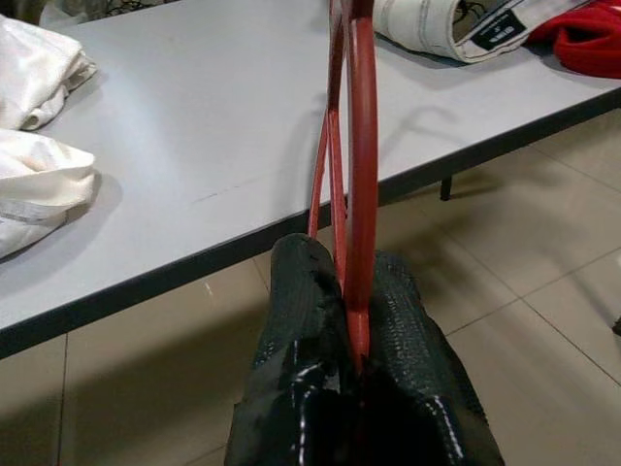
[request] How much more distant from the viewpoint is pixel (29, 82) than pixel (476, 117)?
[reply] It's 0.079 meters farther away.
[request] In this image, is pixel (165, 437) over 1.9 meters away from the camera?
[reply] no
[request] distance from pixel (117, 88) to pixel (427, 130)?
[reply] approx 0.297 meters
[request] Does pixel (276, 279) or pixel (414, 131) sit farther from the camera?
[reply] Pixel (414, 131) is the more distant one.
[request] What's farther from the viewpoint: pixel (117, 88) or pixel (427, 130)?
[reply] I'd go with pixel (117, 88).
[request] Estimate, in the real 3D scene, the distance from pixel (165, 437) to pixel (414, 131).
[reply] Around 0.837 meters.
